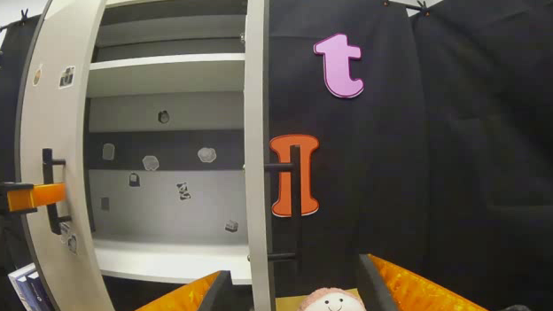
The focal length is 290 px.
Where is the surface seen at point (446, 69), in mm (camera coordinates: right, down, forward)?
(660, -379, 920)

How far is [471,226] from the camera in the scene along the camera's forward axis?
2.657 feet

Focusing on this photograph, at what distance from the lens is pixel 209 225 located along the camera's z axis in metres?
0.737

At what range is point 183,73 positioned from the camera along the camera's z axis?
0.524 metres

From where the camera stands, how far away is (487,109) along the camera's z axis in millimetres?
763

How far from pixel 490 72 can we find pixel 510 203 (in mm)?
509

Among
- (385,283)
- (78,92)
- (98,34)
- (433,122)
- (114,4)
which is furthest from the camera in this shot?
(433,122)

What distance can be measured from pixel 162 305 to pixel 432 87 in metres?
1.177

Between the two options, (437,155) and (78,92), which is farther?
(437,155)

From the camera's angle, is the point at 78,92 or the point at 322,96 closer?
the point at 78,92

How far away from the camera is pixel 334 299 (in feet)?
2.421

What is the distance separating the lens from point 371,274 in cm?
12.7

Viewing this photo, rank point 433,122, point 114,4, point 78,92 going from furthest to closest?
1. point 433,122
2. point 114,4
3. point 78,92

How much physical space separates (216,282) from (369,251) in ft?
3.199

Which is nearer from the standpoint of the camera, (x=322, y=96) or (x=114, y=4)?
(x=114, y=4)

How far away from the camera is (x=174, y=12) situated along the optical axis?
1.749 ft

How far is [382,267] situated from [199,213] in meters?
0.664

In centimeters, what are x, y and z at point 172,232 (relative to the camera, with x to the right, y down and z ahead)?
(-29.0, 24.3, 72.6)

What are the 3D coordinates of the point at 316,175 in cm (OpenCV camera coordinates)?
(13.9, 8.1, 97.5)

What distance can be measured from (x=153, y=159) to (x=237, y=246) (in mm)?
345

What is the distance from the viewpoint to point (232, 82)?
0.616m

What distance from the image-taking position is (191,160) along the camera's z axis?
2.403 ft

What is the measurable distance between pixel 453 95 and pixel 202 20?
90.5cm
